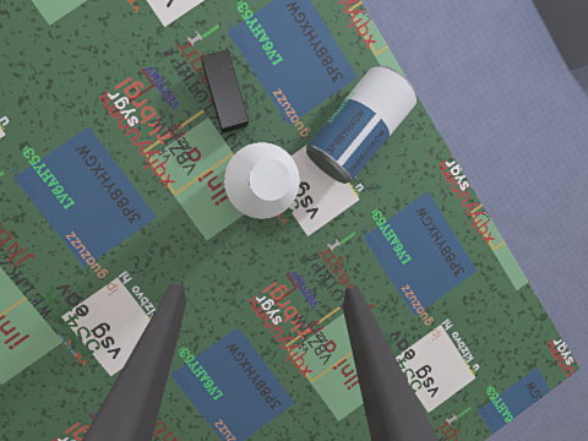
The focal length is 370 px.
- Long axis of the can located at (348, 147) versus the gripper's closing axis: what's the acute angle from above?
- 51°.
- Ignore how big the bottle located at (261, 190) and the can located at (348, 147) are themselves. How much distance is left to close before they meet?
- 3.8 cm.
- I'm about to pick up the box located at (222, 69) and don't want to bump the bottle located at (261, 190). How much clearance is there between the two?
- 3.2 cm.
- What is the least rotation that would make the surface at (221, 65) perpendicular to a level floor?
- 90°.
